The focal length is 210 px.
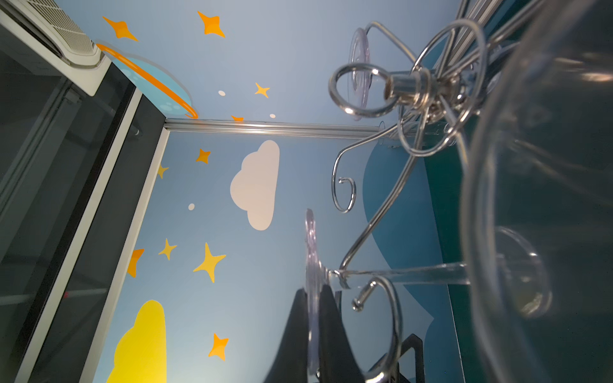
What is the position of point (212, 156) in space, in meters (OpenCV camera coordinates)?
(-0.352, -0.065, 0.795)

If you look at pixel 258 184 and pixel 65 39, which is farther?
pixel 65 39

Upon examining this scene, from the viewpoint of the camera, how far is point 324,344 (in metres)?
0.065

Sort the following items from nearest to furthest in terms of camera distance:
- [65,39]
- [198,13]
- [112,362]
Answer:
[198,13]
[112,362]
[65,39]

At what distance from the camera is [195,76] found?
625 millimetres

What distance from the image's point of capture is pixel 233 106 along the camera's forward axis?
2.410 ft

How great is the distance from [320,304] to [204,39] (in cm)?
61.7

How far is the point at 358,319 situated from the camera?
2.020ft

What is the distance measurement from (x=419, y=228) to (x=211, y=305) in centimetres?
67.2

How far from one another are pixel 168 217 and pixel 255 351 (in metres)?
0.470

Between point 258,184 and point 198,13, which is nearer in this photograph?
point 198,13

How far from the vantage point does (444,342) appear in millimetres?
595

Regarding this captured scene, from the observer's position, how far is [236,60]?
56.8 cm

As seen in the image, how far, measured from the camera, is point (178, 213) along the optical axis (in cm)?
71.9

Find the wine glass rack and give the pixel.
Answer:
(407,93)

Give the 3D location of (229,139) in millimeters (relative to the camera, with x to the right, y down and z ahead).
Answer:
(-299, -126, 821)

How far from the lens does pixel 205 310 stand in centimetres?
62.1

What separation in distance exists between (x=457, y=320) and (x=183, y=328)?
0.731 metres
